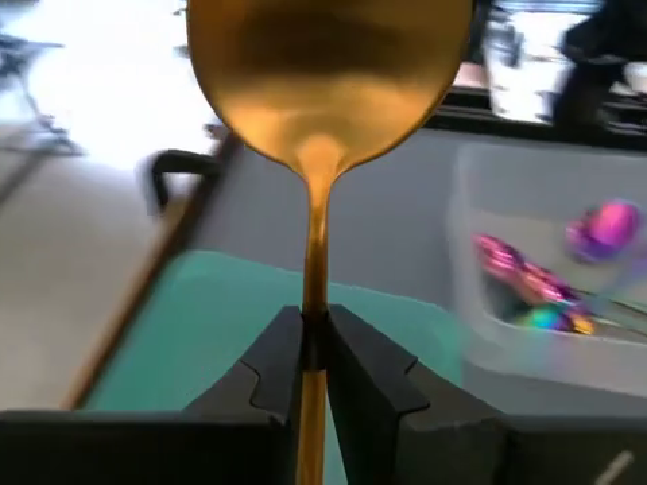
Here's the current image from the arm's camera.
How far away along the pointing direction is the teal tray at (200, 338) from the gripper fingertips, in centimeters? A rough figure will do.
Estimated 18 centimeters.
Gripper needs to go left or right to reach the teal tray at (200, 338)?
Easy: left.
